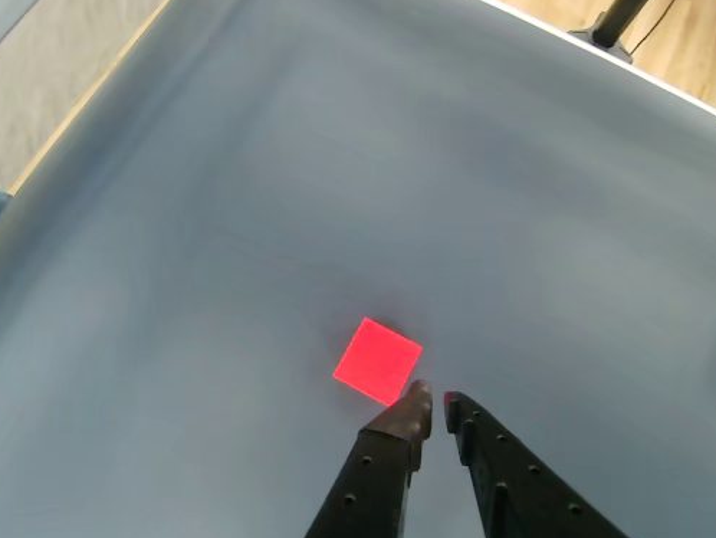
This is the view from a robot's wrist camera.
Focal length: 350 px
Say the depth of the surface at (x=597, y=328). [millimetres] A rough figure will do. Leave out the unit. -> 178
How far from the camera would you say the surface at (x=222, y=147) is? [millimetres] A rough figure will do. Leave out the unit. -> 194
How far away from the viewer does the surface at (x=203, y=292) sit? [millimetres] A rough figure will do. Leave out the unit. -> 179
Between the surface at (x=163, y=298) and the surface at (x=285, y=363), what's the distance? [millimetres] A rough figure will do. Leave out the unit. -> 67
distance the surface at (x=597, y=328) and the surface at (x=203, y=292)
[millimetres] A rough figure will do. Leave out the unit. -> 203
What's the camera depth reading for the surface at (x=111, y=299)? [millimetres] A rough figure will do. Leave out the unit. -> 176
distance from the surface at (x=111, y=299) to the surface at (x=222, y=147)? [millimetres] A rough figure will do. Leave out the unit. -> 92
